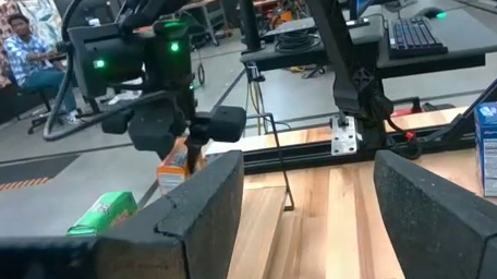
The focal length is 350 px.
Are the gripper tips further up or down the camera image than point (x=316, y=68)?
down
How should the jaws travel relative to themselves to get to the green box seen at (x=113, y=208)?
left 20.4 centimeters; down 20.2 centimeters; forward 24.9 centimeters
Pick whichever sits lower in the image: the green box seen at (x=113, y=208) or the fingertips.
the green box seen at (x=113, y=208)
